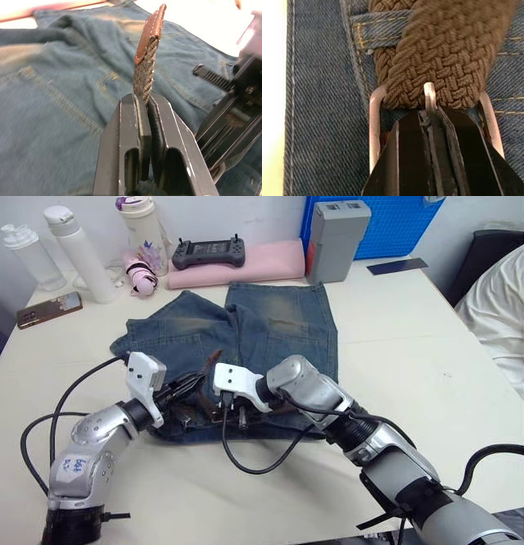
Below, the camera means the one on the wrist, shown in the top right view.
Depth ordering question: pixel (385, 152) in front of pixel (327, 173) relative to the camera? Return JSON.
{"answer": true}
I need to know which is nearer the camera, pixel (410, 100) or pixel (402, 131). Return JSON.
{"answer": "pixel (402, 131)"}
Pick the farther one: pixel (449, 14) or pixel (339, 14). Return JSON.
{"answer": "pixel (339, 14)"}
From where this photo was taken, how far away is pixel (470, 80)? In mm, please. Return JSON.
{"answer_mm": 92}
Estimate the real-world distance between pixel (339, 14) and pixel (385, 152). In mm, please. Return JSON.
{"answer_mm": 75}
